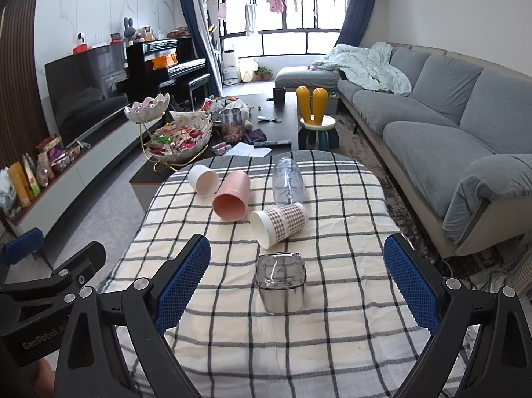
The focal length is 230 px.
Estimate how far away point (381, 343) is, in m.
0.24
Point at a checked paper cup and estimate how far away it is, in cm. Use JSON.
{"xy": [280, 223], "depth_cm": 38.8}
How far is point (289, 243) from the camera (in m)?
0.42
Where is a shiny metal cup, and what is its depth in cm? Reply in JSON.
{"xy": [281, 282], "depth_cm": 25.7}
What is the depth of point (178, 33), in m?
2.59
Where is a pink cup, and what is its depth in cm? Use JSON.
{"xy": [232, 201], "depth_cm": 47.5}
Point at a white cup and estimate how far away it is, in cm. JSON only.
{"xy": [204, 181], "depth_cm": 51.3}
